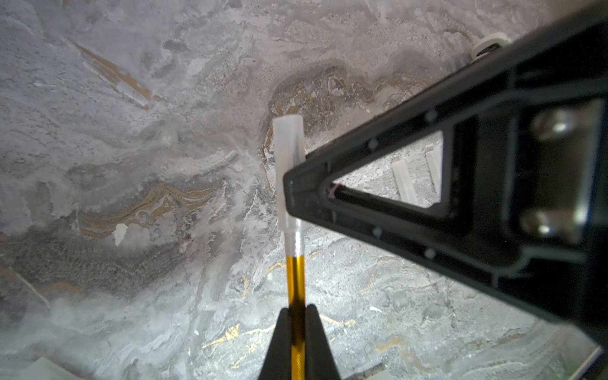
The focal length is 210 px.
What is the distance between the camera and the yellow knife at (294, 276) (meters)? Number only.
0.079
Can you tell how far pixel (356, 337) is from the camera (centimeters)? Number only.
17.8
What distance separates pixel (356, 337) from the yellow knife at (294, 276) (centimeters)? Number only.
13.9
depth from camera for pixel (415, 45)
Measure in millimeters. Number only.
210
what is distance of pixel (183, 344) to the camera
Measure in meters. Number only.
0.141
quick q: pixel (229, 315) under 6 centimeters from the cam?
No.
